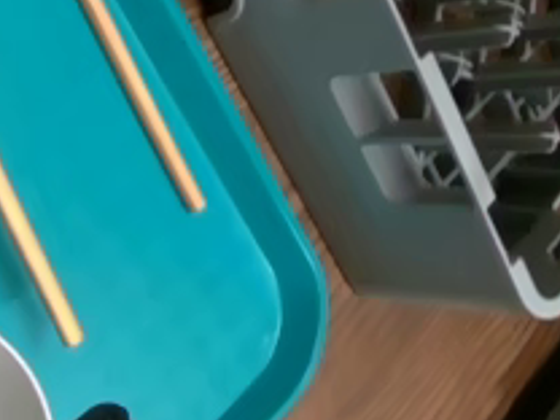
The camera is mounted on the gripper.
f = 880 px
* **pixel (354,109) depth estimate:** 34.3 cm.
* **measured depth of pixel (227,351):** 38.2 cm.
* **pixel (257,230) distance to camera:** 38.5 cm.
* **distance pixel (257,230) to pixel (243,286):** 2.5 cm.
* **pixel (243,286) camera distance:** 38.5 cm.
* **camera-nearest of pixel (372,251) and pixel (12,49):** Pixel (12,49).
